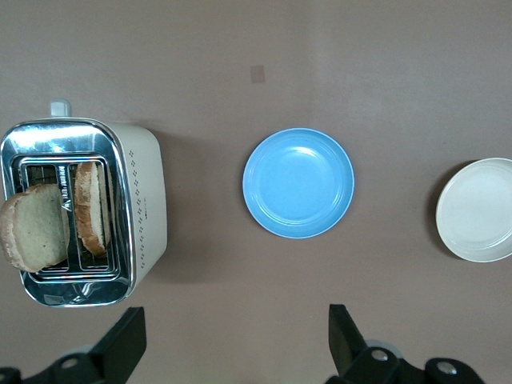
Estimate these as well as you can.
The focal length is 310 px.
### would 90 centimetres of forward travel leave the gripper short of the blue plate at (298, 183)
Nope

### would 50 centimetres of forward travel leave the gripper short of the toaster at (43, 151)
Nope

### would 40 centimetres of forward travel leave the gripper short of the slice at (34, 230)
Nope

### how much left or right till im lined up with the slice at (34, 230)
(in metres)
Left by 0.260 metres

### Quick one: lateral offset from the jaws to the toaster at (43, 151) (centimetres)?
Left by 25.2 centimetres

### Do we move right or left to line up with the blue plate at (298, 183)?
Right

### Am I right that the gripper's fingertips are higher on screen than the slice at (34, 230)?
Nope

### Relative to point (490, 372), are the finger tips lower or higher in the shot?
Higher

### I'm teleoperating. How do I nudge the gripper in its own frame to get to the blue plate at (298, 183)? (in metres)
Right by 0.081 metres / up by 0.048 metres / forward by 0.408 metres

